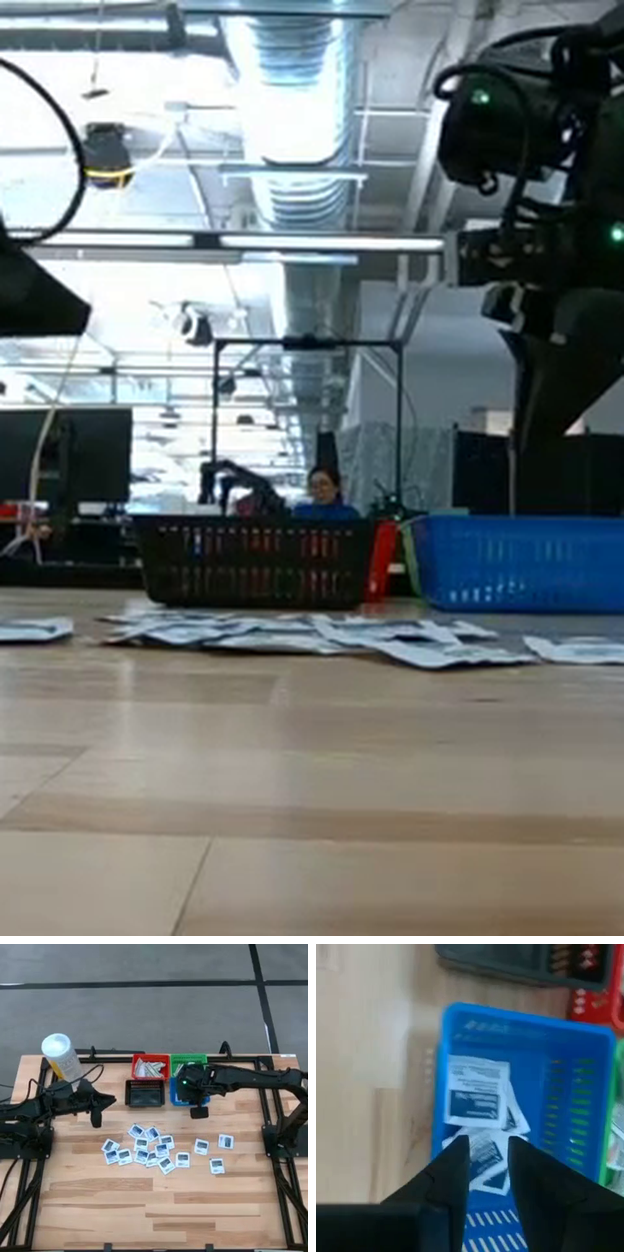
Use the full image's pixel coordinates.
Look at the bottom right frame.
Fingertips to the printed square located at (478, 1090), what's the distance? Close to 9.3 centimeters.
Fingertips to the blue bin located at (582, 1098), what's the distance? Close to 11.1 centimeters.
